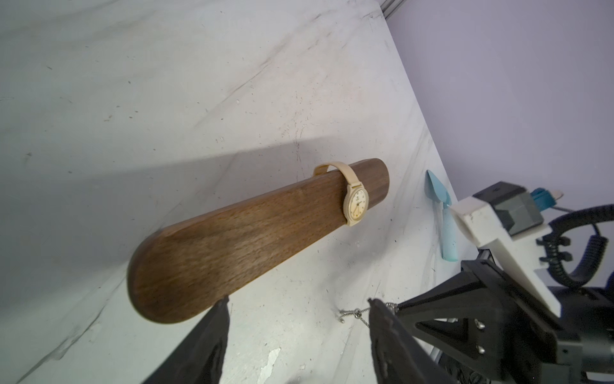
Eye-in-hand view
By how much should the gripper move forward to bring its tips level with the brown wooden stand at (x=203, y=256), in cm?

approx. 3.3 cm

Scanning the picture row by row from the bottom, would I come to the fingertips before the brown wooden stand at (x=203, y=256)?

yes

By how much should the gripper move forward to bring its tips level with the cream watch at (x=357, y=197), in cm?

approx. 11.7 cm

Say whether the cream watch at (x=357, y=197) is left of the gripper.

no

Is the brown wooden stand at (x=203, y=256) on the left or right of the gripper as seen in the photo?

left

